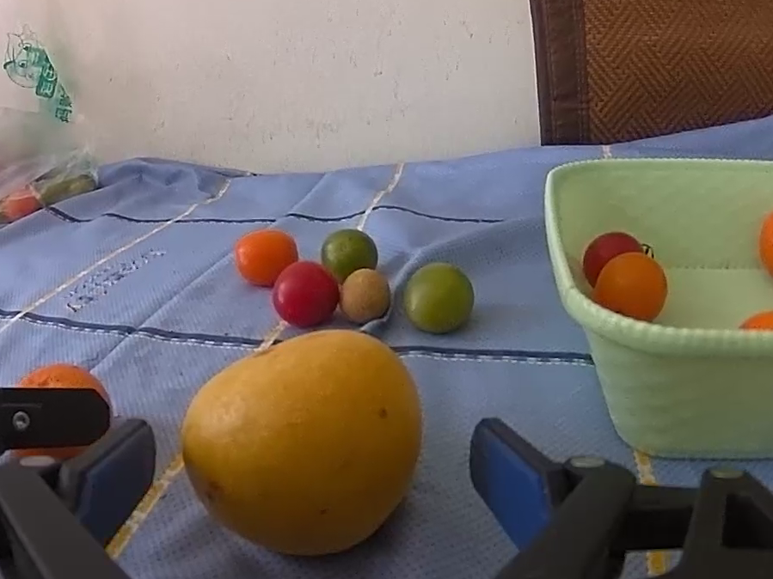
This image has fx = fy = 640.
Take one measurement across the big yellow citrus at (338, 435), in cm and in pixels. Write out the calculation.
Actual size: about 5.3 cm
Opposite edges: (197, 494), (420, 402)
Size in pixels = sqrt((420 - 197)^2 + (494 - 402)^2) = 241 px
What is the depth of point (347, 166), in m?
0.519
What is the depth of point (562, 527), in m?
0.072
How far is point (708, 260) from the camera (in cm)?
26.6
